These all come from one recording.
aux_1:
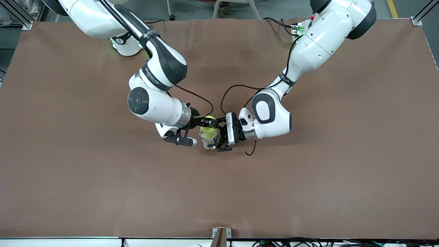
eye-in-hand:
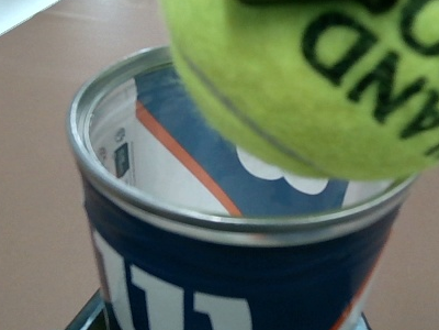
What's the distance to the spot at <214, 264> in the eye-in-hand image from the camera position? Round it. Along the camera's viewing axis, the spot at <214, 264> in the eye-in-hand image is 8 centimeters out.
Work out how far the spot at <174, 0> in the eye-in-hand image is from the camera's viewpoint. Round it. Seen from the camera, the spot at <174, 0> in the eye-in-hand image lies at a depth of 7 centimeters.
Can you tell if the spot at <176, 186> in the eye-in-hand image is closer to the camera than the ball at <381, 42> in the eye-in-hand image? Nope
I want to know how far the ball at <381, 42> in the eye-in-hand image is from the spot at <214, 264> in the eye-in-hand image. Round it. The distance from the ball at <381, 42> in the eye-in-hand image to the spot at <214, 264> in the eye-in-hand image is 5 centimeters.
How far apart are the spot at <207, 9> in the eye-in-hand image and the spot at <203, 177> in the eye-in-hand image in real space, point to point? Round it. The segment joining the spot at <207, 9> in the eye-in-hand image and the spot at <203, 177> in the eye-in-hand image has a length of 8 centimeters.
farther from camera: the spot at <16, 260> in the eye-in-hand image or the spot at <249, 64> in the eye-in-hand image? As for the spot at <16, 260> in the eye-in-hand image and the spot at <249, 64> in the eye-in-hand image, the farther away is the spot at <16, 260> in the eye-in-hand image.
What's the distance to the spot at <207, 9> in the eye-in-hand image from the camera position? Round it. The camera's distance to the spot at <207, 9> in the eye-in-hand image comes out to 7 centimeters.
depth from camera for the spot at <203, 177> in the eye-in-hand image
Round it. The spot at <203, 177> in the eye-in-hand image has a depth from the camera of 14 centimeters.
